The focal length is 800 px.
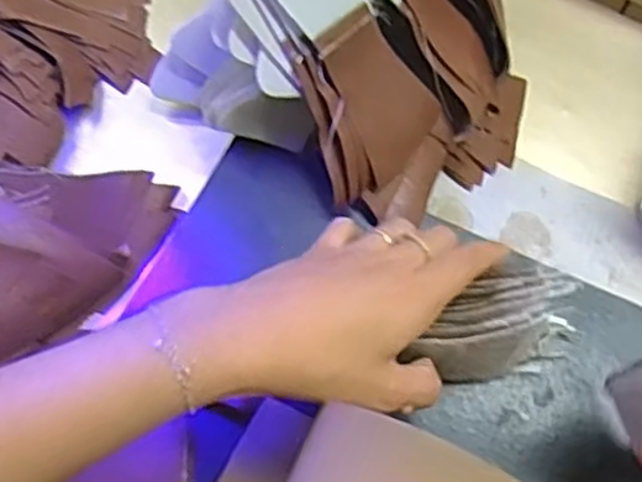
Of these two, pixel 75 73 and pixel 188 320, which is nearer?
pixel 188 320

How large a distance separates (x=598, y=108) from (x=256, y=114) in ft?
0.747

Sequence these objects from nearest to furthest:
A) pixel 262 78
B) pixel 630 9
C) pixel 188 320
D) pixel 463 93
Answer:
1. pixel 188 320
2. pixel 262 78
3. pixel 463 93
4. pixel 630 9

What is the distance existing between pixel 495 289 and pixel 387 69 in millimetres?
137

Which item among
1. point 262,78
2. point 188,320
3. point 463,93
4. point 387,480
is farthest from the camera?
point 463,93

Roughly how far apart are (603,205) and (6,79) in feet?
1.192

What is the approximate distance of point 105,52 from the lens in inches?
20.12

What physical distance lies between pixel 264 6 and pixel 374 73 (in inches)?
2.76

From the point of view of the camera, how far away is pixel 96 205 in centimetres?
46.4

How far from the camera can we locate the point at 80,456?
0.310m

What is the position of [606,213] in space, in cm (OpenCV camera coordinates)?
(17.6, -1.7, 48.2)

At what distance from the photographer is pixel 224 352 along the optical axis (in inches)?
12.58

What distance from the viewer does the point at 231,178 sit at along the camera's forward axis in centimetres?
46.5

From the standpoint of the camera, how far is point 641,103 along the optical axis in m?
0.510

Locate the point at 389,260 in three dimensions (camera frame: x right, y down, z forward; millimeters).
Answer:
(32, 9, 371)

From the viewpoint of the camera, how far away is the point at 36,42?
490mm

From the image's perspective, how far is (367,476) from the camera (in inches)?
11.55

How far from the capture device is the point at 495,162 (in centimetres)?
49.1

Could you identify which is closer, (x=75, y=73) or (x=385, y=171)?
(x=385, y=171)

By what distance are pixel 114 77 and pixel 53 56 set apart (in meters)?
0.039

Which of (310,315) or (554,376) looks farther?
(554,376)

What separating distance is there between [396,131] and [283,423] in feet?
0.560

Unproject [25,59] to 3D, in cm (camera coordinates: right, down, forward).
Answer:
(-17.5, -10.8, 47.5)
